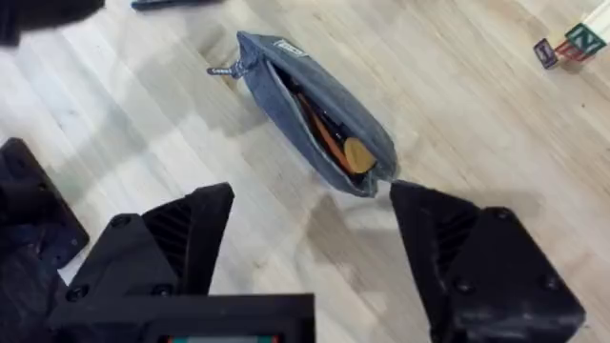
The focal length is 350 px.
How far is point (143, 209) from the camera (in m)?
0.476
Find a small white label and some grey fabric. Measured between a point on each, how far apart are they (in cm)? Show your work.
Small white label: at (295, 51), depth ~ 39.5 cm
Grey fabric: at (268, 51), depth ~ 35.3 cm
Gap in the image plane ~ 3.0 cm
Depth gap = 39.5 - 35.3 = 4.2 cm
Straight-line distance = sqrt(gap in the image plane**2 + depth gap**2) = sqrt(3.0**2 + 4.2**2) = 5.2 cm
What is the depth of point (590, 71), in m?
0.380
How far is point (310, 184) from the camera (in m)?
0.433
